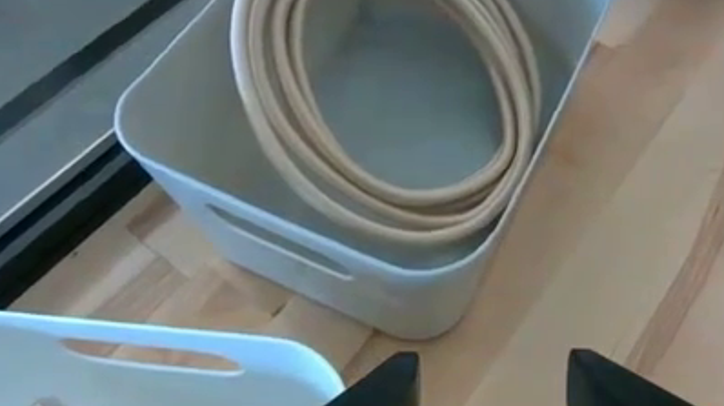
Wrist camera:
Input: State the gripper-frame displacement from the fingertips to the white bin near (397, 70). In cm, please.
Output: left by 3.2 cm, then up by 4.9 cm, then forward by 24.0 cm
